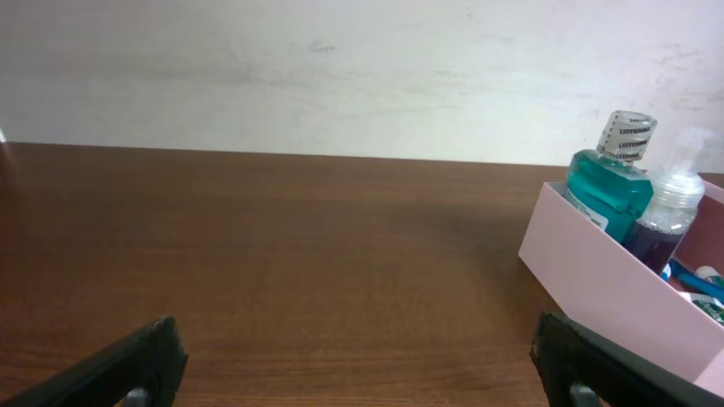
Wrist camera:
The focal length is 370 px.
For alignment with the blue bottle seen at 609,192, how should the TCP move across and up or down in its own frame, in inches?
Move 8.0 in right and 2.0 in down.
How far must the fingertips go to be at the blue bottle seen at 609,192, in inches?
It's 11.5 in.
